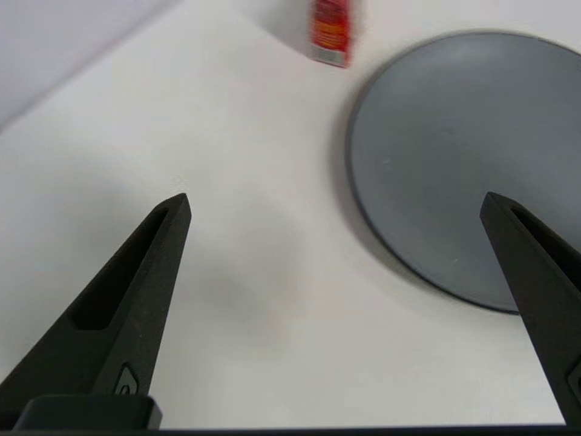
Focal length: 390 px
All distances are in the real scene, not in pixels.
The spot at pixel (553, 155) is how far from the spot at pixel (134, 209)? Don't use digits.
Three hundred thirty-one millimetres.
Which sits further from the lens, the spot at pixel (365, 259) or the spot at pixel (117, 173)?
The spot at pixel (117, 173).
Hey, which is nearer the camera, the spot at pixel (134, 209) or the spot at pixel (250, 23)?
The spot at pixel (134, 209).
Measure the straight-line distance from the spot at pixel (365, 259) to the spot at pixel (250, 23). Don't use digits.
Two hundred fifty-nine millimetres.
How far is the spot at pixel (284, 413) from me, looking through this camera? Don't use digits.
Two hundred forty-nine millimetres.
The spot at pixel (60, 142) is how far from the spot at pixel (284, 413)? Don't use digits.
Two hundred ninety-one millimetres.
Along the viewing direction, how far away is the spot at pixel (553, 155)? Don't use digits.
Two hundred ninety millimetres.
Tell me how far into the scene the spot at pixel (60, 142) sits, measured from the camera. Don't use digits.
Three hundred forty-nine millimetres.
